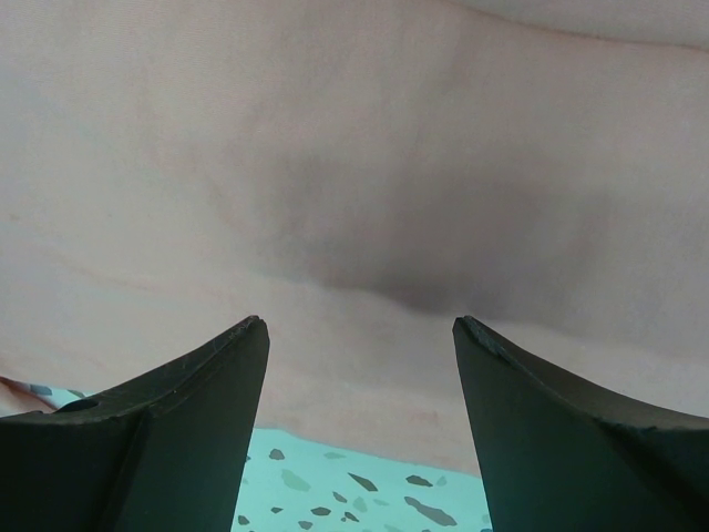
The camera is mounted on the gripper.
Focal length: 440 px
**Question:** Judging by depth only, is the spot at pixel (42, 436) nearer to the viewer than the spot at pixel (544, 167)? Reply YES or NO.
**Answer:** YES.

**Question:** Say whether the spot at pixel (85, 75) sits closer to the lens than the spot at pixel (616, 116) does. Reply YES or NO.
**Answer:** NO.

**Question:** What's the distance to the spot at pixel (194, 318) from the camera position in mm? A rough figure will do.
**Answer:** Approximately 201 millimeters.

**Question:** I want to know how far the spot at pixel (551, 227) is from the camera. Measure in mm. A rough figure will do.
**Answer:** Approximately 138 millimeters.

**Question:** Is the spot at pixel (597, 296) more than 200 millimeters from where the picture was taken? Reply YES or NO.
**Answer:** NO.

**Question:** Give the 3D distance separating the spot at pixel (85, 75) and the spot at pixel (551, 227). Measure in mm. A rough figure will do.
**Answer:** Approximately 168 millimeters.

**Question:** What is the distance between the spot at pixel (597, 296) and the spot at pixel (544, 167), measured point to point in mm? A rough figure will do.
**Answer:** Approximately 49 millimeters.

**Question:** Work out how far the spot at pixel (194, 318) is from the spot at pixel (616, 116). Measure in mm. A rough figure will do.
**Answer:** Approximately 181 millimeters.

